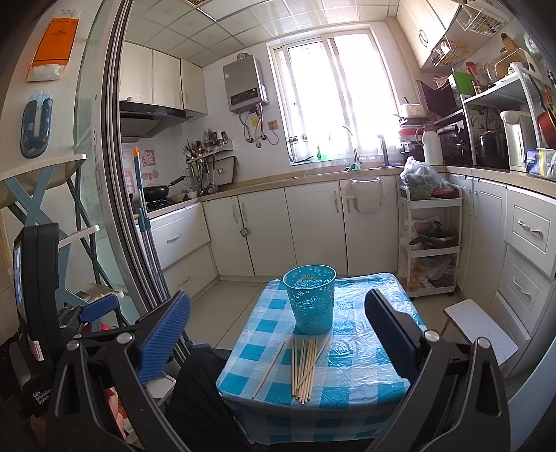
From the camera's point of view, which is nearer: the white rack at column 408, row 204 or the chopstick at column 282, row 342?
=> the chopstick
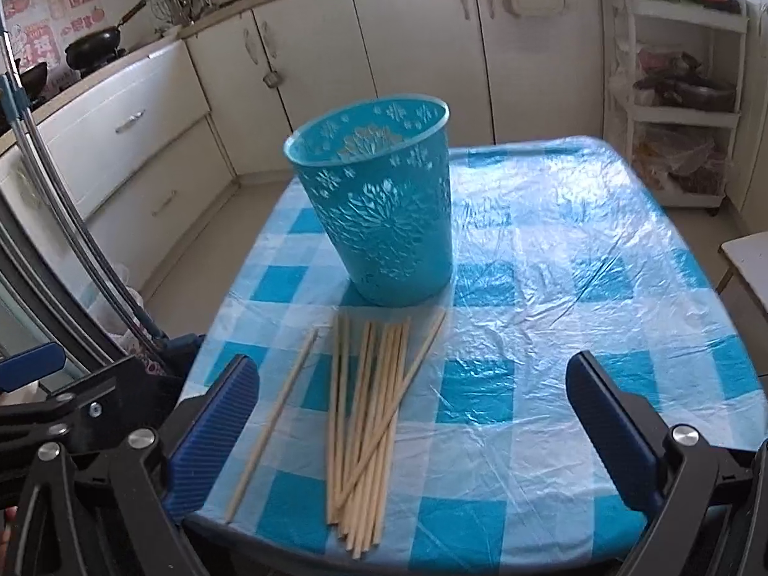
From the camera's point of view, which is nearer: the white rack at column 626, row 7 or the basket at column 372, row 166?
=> the basket
